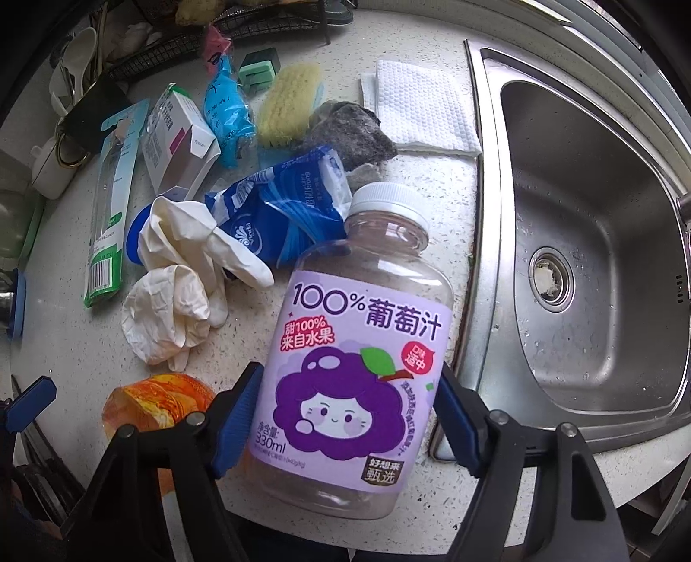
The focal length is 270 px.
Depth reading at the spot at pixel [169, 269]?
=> 10.1 cm
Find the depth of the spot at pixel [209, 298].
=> 12.5 cm
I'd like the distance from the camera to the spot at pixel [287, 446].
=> 7.1 cm
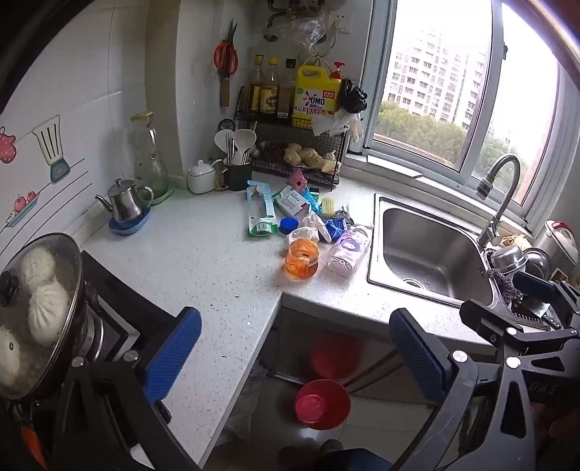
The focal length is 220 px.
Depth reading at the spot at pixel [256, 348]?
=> 33.1 cm
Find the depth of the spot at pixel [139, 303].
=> 33.3 cm
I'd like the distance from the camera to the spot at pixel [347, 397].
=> 72.3 cm
